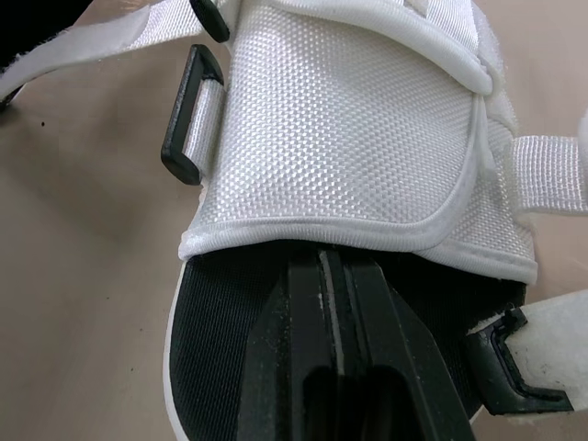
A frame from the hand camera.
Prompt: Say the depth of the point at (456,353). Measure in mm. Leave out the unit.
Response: 93

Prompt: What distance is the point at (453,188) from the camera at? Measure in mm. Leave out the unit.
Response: 96

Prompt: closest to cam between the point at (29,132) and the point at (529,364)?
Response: point at (529,364)

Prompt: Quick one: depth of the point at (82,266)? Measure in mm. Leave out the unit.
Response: 122

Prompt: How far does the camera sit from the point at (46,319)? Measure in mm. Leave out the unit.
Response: 112

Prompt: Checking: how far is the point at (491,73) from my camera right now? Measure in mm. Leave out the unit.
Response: 114

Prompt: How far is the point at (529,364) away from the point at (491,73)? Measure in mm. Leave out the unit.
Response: 87

